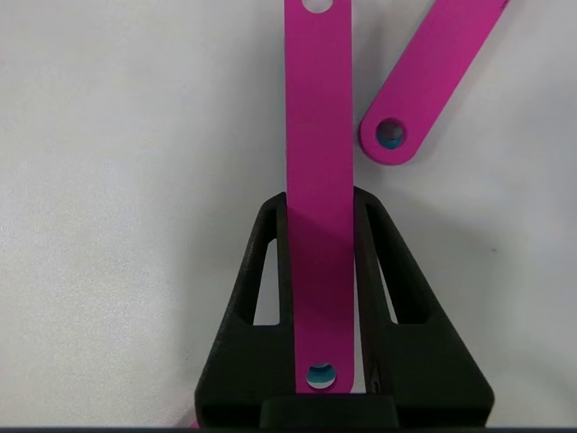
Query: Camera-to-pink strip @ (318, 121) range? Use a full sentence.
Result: Along the camera's viewing axis, the pink strip @ (318, 121) is 11.4 cm out.
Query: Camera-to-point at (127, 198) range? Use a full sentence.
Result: The camera is separated from the point at (127, 198) by 13.2 cm.
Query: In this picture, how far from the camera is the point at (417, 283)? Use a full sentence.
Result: From the lens, the point at (417, 283) is about 9.4 cm away.
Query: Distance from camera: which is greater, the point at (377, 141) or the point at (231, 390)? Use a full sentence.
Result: Of the point at (377, 141) and the point at (231, 390), the camera is farther from the point at (377, 141).
